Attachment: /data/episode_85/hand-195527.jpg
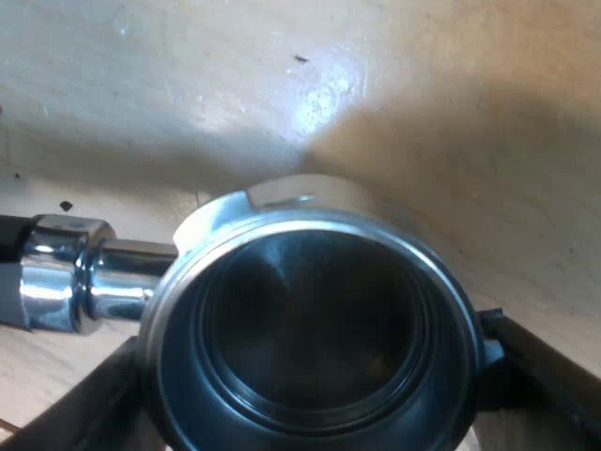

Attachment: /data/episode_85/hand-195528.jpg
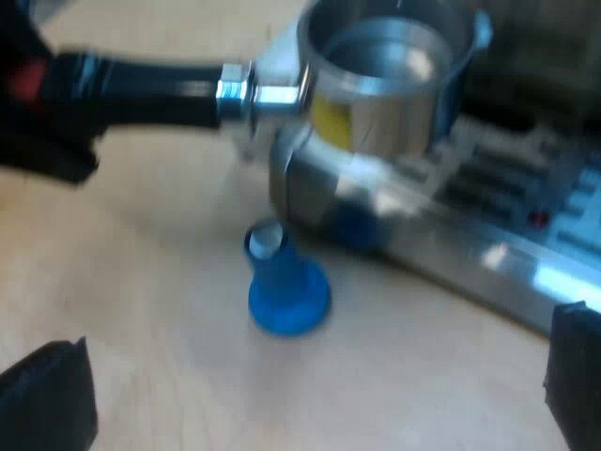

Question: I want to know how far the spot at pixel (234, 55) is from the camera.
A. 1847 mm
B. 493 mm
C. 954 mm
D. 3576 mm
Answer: B

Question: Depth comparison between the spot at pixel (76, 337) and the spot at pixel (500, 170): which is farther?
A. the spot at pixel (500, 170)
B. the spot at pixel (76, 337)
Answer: B

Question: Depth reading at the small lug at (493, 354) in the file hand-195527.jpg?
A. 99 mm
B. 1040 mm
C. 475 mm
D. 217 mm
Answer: A

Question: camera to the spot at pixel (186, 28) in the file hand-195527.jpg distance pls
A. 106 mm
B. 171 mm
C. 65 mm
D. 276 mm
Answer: B

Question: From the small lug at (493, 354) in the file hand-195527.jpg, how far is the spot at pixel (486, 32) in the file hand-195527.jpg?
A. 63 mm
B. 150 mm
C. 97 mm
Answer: C

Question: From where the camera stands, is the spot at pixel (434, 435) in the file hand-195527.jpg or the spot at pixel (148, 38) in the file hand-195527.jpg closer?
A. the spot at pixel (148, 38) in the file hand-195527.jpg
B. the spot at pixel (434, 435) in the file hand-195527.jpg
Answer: B

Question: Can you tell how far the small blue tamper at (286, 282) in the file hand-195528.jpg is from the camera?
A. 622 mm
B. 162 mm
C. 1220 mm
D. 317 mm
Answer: D

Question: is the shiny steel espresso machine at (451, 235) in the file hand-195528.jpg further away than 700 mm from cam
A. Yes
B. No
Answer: B

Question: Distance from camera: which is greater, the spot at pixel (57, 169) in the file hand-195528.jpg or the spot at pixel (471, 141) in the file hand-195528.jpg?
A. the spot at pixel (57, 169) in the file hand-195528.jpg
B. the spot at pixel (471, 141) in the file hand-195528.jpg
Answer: B

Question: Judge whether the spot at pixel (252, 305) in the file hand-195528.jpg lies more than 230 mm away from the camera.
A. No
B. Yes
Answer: B

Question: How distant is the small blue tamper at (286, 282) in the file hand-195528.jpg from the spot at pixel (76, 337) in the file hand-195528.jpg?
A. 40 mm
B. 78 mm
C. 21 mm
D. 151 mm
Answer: D

